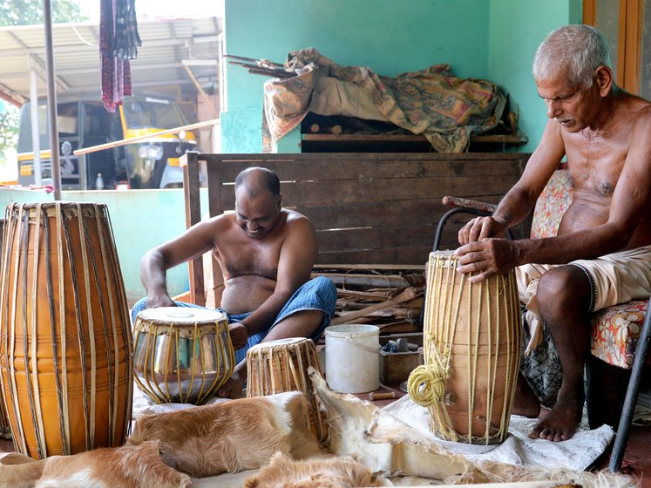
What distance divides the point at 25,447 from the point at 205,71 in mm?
10368

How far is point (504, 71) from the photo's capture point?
5.60m

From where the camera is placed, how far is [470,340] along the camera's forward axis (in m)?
2.24

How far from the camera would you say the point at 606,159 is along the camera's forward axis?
2.73m

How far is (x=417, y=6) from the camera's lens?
231 inches

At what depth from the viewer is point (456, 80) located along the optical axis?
5.66 metres

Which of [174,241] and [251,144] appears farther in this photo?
[251,144]

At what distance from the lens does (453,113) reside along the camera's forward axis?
17.4ft

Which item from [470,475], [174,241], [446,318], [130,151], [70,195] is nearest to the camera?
[470,475]

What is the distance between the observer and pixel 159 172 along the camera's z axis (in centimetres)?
1012

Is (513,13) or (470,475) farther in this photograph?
(513,13)

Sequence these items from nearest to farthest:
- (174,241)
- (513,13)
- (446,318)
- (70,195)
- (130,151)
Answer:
1. (446,318)
2. (174,241)
3. (513,13)
4. (70,195)
5. (130,151)

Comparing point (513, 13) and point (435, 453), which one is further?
point (513, 13)

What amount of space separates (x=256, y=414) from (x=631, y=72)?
3.70 metres

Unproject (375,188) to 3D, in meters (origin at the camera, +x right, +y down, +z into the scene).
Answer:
(0.39, -0.43, 4.94)

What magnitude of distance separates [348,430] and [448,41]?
15.4 ft

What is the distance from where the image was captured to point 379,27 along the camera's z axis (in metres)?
5.86

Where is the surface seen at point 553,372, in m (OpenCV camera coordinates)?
(1.00, 0.56, 2.75)

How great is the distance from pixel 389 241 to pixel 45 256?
12.1ft

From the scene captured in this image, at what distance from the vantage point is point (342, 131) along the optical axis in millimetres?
5365

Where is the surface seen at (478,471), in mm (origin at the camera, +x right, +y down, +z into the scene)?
(436, 652, 1796)

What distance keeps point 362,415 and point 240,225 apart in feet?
5.89

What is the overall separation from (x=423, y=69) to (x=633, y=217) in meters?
3.78
